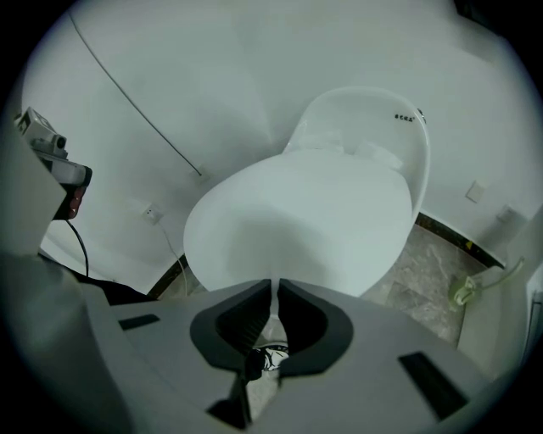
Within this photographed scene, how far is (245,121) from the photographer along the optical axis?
703 mm

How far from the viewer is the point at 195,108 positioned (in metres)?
0.475

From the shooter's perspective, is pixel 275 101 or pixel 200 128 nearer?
pixel 200 128

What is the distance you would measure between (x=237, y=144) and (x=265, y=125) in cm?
27.9

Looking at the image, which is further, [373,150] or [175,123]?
[175,123]

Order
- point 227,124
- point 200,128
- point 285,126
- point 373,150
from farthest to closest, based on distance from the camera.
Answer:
point 285,126, point 227,124, point 200,128, point 373,150

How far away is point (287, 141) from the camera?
2.737ft

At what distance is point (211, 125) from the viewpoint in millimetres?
576

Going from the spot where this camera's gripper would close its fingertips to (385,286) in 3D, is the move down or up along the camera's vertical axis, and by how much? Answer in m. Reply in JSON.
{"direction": "down", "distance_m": 0.260}

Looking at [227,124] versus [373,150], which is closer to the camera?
[373,150]

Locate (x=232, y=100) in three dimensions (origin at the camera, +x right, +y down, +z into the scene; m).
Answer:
(-0.241, -0.682, 0.579)

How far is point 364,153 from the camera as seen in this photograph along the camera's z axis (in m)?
0.287

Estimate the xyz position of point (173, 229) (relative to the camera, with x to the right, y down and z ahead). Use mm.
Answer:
(-589, 70, 649)

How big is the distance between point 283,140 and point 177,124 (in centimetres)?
67.3

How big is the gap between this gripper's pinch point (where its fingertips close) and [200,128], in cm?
77.9

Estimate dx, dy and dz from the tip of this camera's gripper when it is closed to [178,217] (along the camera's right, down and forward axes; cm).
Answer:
(-54.3, -5.3, 54.4)

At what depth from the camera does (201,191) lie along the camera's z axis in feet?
2.287

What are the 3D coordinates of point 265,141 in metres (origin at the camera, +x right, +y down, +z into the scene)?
(-0.061, -0.568, 0.875)

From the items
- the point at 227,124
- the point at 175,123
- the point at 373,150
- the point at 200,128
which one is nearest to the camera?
the point at 373,150

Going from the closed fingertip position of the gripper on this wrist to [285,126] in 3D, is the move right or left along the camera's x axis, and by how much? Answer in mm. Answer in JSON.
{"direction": "right", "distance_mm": 87}

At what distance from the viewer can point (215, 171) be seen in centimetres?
71.6

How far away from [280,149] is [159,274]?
4.083 feet

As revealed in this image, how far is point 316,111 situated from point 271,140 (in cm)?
65.6

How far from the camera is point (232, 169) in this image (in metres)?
0.793

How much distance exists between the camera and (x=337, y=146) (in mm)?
346

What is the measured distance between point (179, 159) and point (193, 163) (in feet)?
0.261

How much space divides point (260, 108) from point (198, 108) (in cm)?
43.0
